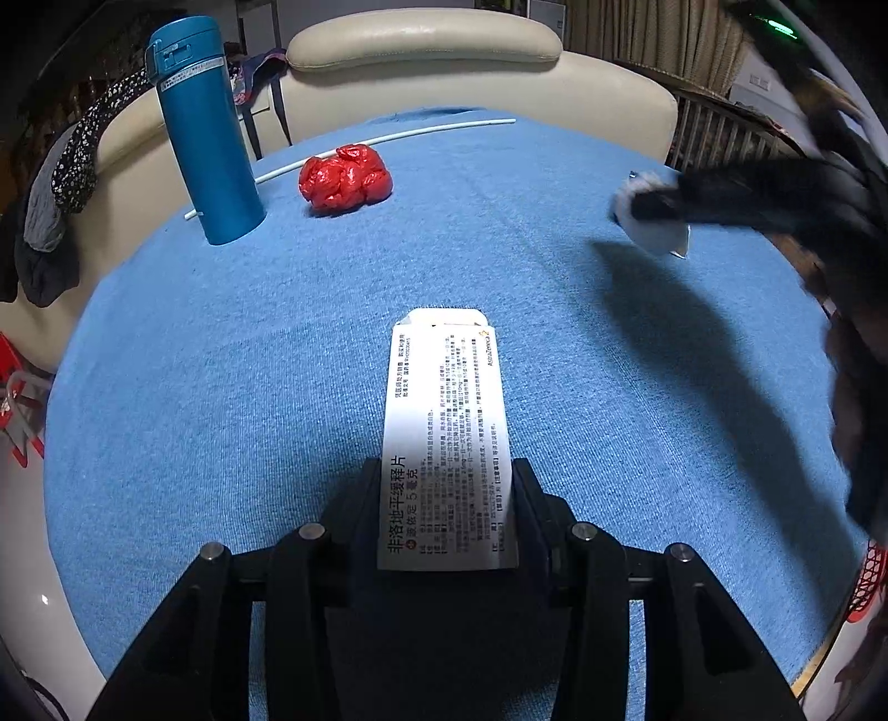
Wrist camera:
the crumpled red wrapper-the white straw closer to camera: The crumpled red wrapper
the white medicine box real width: 45 millimetres
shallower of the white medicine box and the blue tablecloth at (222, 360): The white medicine box
